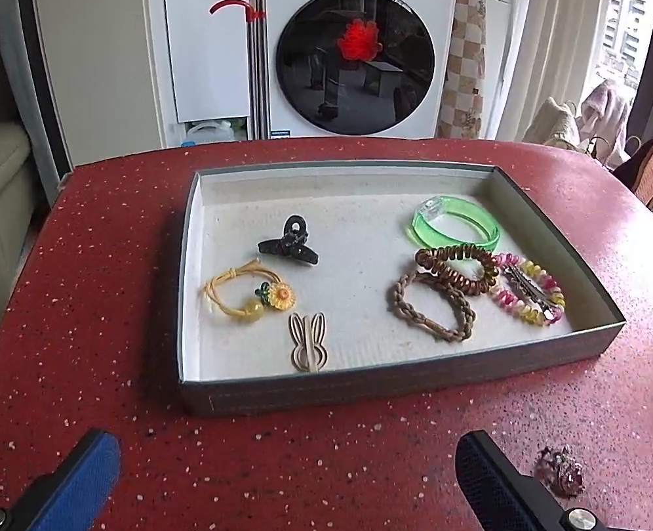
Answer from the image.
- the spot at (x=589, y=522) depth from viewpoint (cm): 6.1
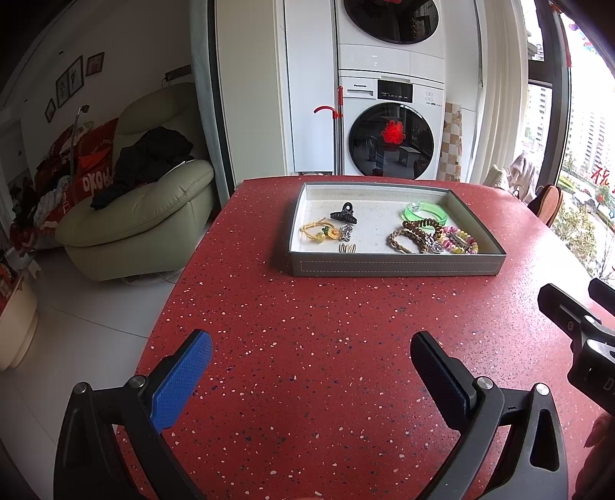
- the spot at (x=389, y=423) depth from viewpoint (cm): 14.9
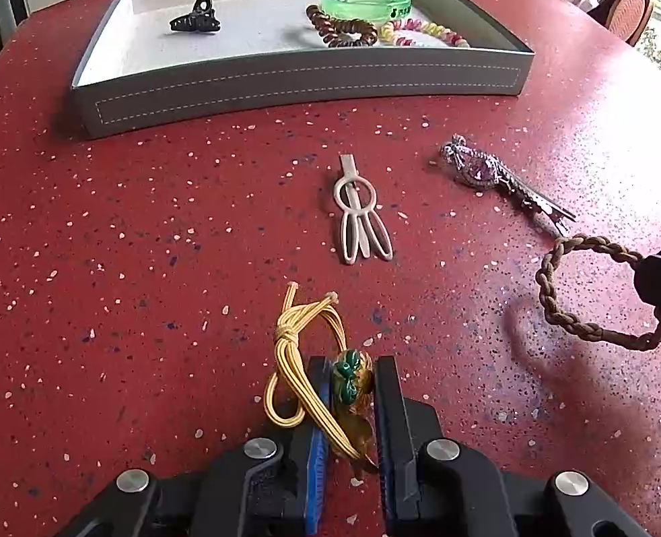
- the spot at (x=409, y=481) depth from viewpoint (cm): 7.3
